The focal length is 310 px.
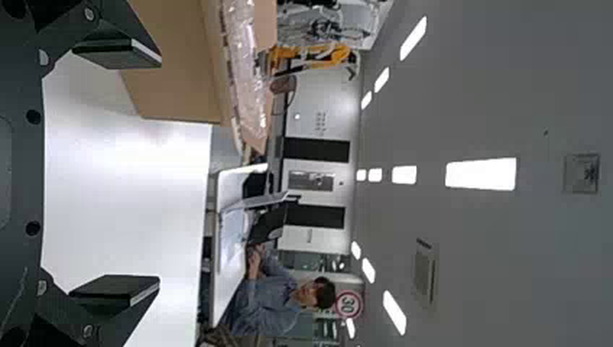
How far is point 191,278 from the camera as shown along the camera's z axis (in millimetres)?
646

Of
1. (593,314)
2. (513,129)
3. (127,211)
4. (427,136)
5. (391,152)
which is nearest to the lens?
(127,211)

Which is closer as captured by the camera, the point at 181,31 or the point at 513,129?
the point at 181,31

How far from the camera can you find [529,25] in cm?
249.5

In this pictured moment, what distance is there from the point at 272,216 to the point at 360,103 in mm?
8448

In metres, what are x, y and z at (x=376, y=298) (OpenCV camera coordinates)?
(1.462, 2.673, 6.574)

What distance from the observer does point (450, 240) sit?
358.0cm

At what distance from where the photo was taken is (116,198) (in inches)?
15.12

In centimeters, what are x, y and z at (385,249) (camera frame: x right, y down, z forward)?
(155.9, 155.0, 624.5)

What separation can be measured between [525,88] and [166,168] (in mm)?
2887

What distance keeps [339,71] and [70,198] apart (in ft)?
32.505

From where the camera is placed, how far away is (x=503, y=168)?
2.697 m

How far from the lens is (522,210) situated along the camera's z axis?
2432 mm

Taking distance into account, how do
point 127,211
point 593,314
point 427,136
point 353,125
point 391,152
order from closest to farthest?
point 127,211
point 593,314
point 427,136
point 391,152
point 353,125

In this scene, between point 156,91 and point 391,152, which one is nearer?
point 156,91

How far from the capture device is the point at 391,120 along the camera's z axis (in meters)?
6.370

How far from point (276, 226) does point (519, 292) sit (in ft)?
6.747

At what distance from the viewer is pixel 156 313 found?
0.517 meters

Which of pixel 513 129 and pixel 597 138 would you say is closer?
pixel 597 138

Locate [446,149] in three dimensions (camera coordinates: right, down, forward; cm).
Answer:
(170.8, -27.5, 384.0)

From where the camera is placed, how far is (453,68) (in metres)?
3.781

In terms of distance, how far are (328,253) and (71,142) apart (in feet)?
32.521

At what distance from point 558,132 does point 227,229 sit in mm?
2285
